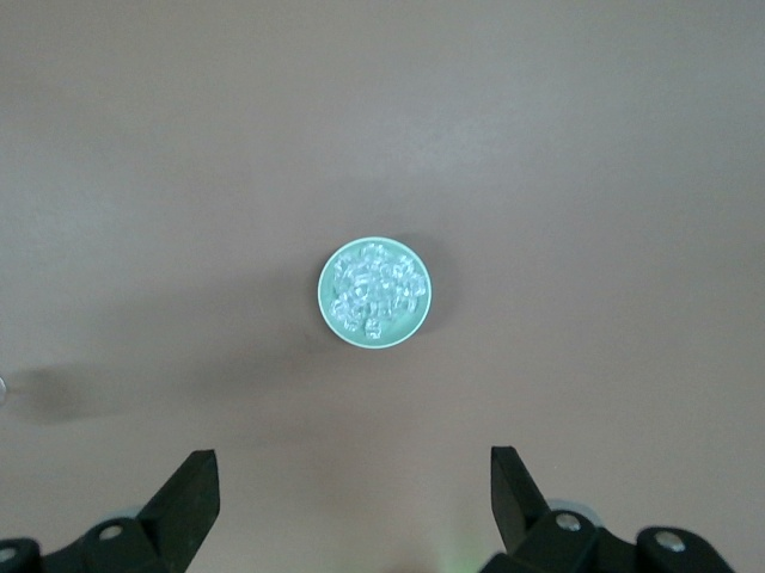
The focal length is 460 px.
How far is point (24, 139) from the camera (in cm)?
56.4
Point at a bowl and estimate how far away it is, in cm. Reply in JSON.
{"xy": [326, 299], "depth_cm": 56.3}
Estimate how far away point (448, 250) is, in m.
0.591
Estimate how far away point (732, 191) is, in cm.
57.7
